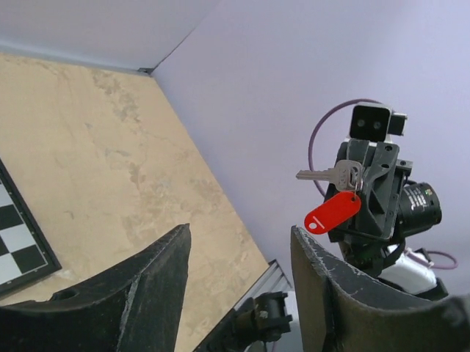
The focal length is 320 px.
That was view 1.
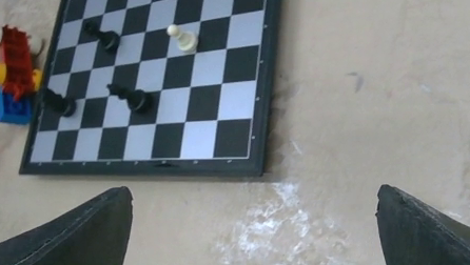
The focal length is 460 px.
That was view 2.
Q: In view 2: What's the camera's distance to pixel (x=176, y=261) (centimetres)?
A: 41.9 centimeters.
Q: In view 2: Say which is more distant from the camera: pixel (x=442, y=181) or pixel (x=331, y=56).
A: Pixel (x=331, y=56).
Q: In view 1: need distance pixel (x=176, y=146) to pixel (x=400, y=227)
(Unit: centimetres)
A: 68.4 centimeters.
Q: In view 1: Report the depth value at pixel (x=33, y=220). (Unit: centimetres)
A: 50.7 centimeters.
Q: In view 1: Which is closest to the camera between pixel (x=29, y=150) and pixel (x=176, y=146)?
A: Pixel (x=29, y=150).
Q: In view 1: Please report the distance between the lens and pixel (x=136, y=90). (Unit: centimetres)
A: 93.0 centimeters.
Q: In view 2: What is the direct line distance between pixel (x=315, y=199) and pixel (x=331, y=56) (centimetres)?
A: 12.8 centimeters.
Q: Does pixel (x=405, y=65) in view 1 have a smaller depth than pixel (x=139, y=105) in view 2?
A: Nope.
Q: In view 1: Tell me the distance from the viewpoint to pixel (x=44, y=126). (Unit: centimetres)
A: 64.0 centimeters.
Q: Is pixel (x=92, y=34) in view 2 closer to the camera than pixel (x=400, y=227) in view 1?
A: Nope.
